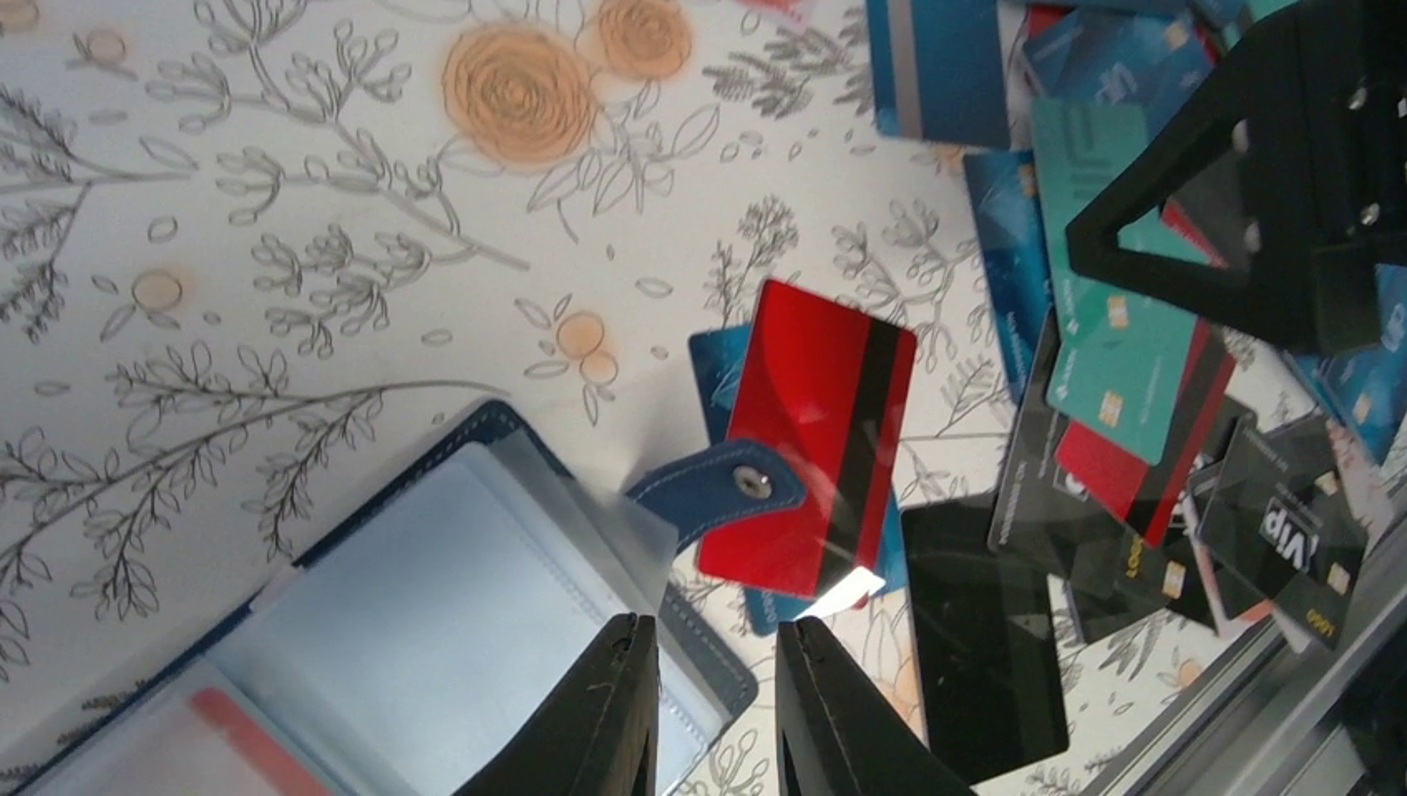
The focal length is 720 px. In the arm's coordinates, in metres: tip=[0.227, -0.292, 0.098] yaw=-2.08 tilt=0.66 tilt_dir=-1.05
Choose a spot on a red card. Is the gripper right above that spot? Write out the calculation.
Red card: at (828, 365)
Going straight down, the gripper lands at: (595, 578)
Offset right in the picture ≈ 0.070 m
Offset up in the picture ≈ 0.056 m
Picture right, in the arm's axes = (cos(yaw), sin(yaw)) = (cos(-2.08), sin(-2.08)) = (-0.487, -0.873)
Picture up, in the arm's axes = (-sin(yaw), cos(yaw)) = (0.873, -0.487)
Move = offset right × picture right + offset up × picture up = 0.070 × (-0.487, -0.873) + 0.056 × (0.873, -0.487) = (0.015, -0.088) m
New position = tip + move = (0.227, -0.292) + (0.015, -0.088) = (0.242, -0.380) m
Length of the move = √(0.015² + (-0.088)²) = 0.089 m
Lined up (within 0.02 m)? 0.089 ≥ 0.02, so no
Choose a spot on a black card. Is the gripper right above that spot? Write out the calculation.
Black card: at (979, 596)
Going straight down, the gripper lands at: (595, 578)
Offset right in the picture ≈ 0.122 m
Offset up in the picture ≈ -0.013 m
Picture right, in the arm's axes = (cos(yaw), sin(yaw)) = (cos(-2.08), sin(-2.08)) = (-0.487, -0.873)
Picture up, in the arm's axes = (-sin(yaw), cos(yaw)) = (0.873, -0.487)
Move = offset right × picture right + offset up × picture up = 0.122 × (-0.487, -0.873) + (-0.013) × (0.873, -0.487) = (-0.071, -0.100) m
New position = tip + move = (0.227, -0.292) + (-0.071, -0.100) = (0.156, -0.392) m
Length of the move = √((-0.071)² + (-0.100)²) = 0.123 m
Lined up (within 0.02 m)? 0.123 ≥ 0.02, so no
